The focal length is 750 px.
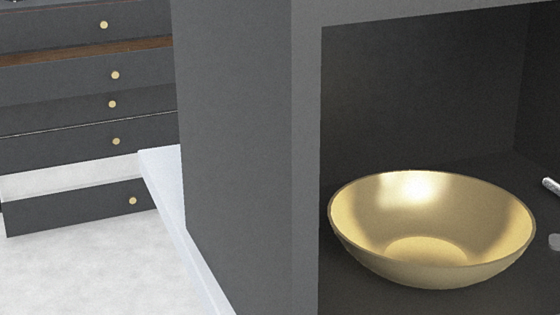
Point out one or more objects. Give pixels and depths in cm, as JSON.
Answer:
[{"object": "bowl", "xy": [430, 227], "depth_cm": 70.0}]

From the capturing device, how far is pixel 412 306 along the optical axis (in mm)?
599

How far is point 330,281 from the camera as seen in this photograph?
63.2cm

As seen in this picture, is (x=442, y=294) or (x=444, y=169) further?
(x=444, y=169)

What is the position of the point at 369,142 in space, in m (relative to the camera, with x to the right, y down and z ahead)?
(0.095, -0.016, 0.797)

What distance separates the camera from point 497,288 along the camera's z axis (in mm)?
622

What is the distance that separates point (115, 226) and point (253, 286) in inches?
81.29

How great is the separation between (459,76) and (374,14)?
0.41 m

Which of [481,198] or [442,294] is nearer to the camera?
[442,294]

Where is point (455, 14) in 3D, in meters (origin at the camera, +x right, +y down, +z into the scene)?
(0.181, -0.147, 0.776)

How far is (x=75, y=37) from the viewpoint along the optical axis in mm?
2504

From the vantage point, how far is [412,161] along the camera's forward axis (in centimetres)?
82.8

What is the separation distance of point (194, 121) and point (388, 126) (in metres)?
0.24

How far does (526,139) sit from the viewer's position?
0.85 meters

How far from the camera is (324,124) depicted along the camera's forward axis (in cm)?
76.7

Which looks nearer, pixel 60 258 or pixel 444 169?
pixel 444 169

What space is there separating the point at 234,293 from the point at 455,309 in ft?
0.58

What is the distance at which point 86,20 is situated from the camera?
2.50 m
